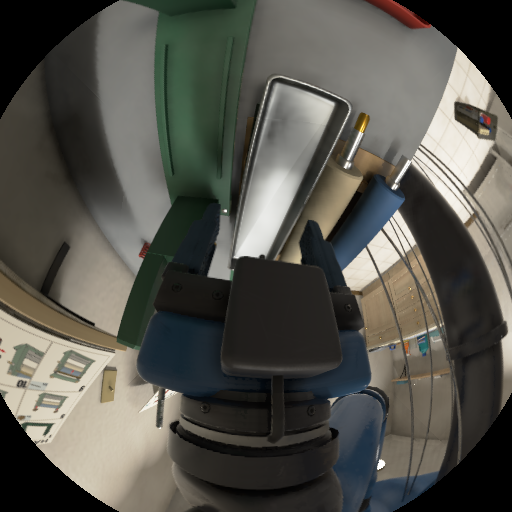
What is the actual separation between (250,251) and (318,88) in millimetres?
200

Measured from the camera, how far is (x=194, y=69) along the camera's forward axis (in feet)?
0.281

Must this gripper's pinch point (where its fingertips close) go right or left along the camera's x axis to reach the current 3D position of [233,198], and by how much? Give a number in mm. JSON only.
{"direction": "left", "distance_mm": 37}

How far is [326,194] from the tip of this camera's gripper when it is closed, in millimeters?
72

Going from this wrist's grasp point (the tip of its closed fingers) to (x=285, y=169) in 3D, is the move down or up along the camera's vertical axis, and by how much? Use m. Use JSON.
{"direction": "up", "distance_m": 0.045}

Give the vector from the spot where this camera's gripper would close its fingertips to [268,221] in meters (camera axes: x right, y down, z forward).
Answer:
(0.008, -0.009, 0.033)

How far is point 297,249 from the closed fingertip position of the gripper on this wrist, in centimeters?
9.6

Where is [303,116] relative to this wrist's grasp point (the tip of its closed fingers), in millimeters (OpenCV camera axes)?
(28, -72, -60)

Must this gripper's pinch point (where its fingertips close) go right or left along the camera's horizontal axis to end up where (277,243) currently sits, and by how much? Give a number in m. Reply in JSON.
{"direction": "right", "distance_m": 0.020}

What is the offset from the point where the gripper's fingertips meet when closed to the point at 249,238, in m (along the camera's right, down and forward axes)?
(-0.014, 0.007, 0.059)

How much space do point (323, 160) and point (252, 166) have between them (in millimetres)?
59

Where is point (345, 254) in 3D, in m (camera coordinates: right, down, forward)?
(0.130, -0.002, 0.232)

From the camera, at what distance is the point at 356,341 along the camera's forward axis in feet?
0.198

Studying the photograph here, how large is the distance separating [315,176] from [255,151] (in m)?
0.052

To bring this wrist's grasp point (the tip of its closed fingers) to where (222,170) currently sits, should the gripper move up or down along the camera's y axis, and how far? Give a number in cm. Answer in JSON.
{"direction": "up", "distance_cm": 7.0}

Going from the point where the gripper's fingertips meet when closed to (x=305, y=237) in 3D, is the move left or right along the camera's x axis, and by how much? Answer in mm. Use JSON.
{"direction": "right", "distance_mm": 37}

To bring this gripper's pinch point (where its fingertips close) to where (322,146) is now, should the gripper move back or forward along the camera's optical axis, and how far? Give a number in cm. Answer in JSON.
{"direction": "back", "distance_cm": 4.6}

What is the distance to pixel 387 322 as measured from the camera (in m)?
1.594

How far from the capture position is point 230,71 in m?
0.091

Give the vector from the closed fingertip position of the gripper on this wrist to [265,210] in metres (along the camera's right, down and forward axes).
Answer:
(0.004, -0.018, 0.020)
